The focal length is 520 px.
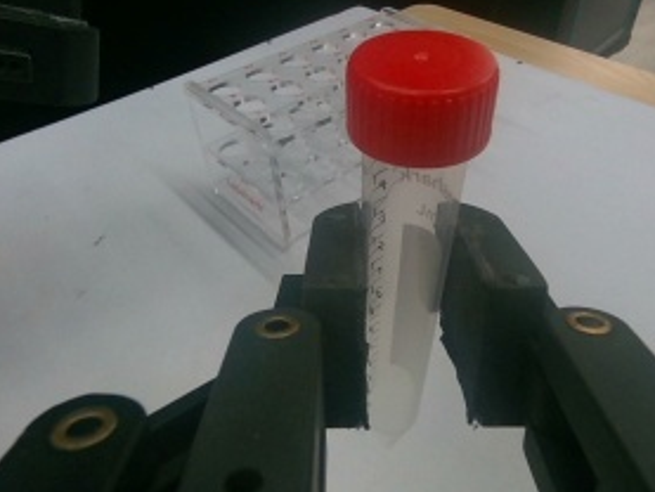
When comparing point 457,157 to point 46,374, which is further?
point 46,374

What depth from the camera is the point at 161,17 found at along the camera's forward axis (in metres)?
0.76

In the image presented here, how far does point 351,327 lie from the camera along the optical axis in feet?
0.25

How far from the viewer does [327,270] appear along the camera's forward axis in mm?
80

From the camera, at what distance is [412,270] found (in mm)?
84

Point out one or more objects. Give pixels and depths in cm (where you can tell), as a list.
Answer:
- clear rack (280,147)
- tube (403,313): 9.1 cm

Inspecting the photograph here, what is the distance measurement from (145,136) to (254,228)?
142 mm

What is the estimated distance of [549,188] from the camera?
31.6cm

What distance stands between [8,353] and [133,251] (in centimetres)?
7.9

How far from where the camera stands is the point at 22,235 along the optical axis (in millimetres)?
318

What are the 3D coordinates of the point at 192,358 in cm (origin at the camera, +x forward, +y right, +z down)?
(24.6, -6.3, 5.3)

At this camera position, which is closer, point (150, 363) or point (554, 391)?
point (554, 391)

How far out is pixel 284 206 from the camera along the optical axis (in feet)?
0.91

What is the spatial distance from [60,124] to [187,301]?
0.23m

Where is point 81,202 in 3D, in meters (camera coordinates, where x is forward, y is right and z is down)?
(0.338, -0.155, -0.028)

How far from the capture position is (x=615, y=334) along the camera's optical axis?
0.222 feet

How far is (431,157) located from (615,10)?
194.1 centimetres

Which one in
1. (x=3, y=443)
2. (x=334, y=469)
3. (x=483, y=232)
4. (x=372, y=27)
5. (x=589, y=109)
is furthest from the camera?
(x=589, y=109)
